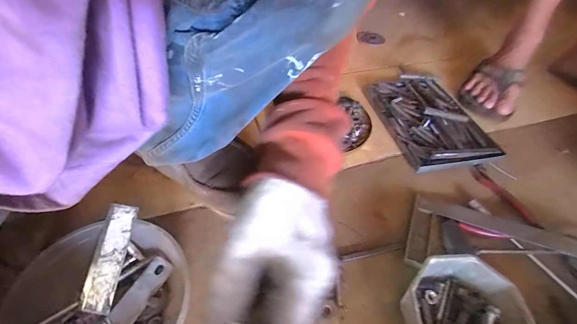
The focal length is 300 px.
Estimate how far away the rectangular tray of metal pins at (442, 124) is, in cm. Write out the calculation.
Endpoints: (363, 88), (504, 155)
True size ~ 30.1 cm
Size in the image = sqrt((504 - 363)**2 + (155 - 88)**2) = 156 px
Distance from the camera = focal length * true size / size in the image = 300 * 30.1 / 156 = 57.9 cm
